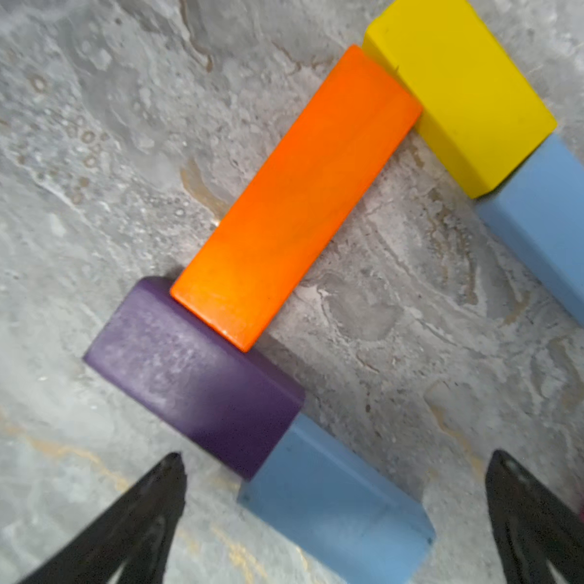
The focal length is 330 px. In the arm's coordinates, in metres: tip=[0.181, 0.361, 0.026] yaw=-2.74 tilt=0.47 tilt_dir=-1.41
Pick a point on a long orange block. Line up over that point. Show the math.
Long orange block: pixel (296, 196)
Where the gripper would land: (338, 455)
Gap right in the image ≈ -0.014 m
Gap up in the image ≈ 0.075 m
Image right, in the arm's axes = (cos(yaw), sin(yaw)) = (cos(-2.74), sin(-2.74)) = (-0.920, -0.391)
Image up, in the arm's axes = (-sin(yaw), cos(yaw)) = (0.391, -0.920)
Move = gap right × image right + gap up × image up = -0.014 × (-0.920, -0.391) + 0.075 × (0.391, -0.920) = (0.042, -0.064) m
New position = tip + move = (0.181, 0.361) + (0.042, -0.064) = (0.223, 0.297) m
Distance to move = √(0.042² + (-0.064)²) = 0.077 m
Lined up to begin with (within 0.02 m)? 0.077 ≥ 0.02, so no
